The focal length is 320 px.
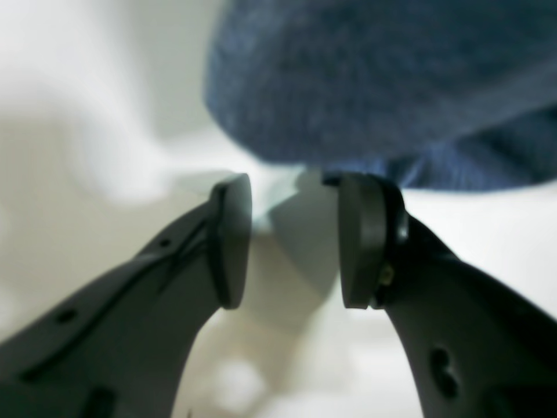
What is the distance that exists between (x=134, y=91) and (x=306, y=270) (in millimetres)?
91

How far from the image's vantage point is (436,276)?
0.068 metres

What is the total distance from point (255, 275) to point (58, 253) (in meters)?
0.071

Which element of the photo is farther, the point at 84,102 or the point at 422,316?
the point at 84,102

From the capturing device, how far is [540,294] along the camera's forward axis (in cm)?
11.0

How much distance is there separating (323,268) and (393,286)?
0.114 ft

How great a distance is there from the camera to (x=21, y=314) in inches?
4.71

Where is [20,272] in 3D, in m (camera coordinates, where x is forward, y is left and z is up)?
(0.120, 0.093, -0.023)

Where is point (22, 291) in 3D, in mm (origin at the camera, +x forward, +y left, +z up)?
(120, 92, -30)

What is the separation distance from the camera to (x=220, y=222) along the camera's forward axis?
85 mm

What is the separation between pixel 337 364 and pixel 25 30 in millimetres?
169

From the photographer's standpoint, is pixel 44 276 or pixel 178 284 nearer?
pixel 178 284

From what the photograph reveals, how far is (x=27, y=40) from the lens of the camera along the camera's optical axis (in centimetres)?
12.3

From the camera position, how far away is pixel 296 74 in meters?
0.118

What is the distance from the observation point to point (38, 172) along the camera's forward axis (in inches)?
4.77

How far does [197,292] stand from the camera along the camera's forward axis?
0.086 m

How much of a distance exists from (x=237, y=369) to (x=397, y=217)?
0.080 m

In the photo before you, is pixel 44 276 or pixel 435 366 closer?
pixel 435 366

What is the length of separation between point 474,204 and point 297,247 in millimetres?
69

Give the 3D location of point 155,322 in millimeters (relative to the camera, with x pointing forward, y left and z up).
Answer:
(70, 26, -25)

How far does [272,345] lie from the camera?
0.377ft
